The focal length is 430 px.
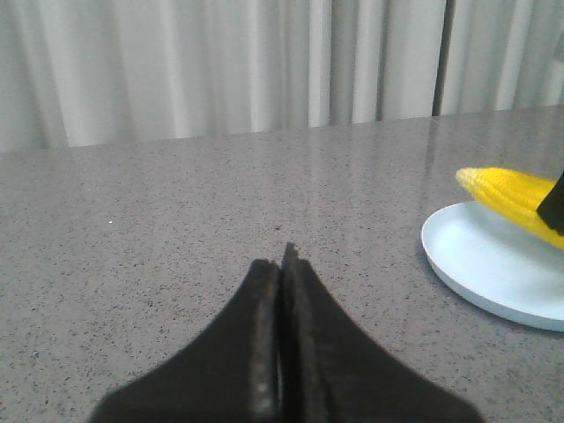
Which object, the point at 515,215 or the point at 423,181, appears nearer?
the point at 515,215

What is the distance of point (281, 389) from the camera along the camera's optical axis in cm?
9.8

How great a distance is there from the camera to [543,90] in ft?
2.831

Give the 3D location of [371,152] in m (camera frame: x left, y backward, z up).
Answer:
(-0.136, -0.664, 0.060)

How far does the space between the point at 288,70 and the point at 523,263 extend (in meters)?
0.502

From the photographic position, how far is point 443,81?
0.819 meters

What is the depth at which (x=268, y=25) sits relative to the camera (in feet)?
2.316

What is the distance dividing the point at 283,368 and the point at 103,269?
35.2 cm

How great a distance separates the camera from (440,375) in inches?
11.41

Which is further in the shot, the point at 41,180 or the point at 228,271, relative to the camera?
the point at 41,180

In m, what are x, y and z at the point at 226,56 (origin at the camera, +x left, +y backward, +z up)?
(0.094, -0.727, 0.227)

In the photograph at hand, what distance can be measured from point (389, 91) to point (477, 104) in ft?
0.609

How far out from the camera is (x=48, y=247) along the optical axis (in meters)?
0.445

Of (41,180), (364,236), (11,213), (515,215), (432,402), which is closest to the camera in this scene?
(432,402)

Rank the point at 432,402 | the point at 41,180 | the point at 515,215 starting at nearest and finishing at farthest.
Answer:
the point at 432,402 < the point at 515,215 < the point at 41,180

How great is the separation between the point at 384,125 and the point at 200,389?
764 millimetres

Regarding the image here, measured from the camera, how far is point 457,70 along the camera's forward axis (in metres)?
0.811

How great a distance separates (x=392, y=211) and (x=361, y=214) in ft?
0.119

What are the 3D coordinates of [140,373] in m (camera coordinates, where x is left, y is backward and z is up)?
(0.097, -0.298, -0.124)

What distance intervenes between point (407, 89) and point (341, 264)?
51.7cm

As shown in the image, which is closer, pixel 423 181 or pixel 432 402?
pixel 432 402

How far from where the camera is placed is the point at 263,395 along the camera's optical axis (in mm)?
62

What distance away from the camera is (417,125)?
78.0cm
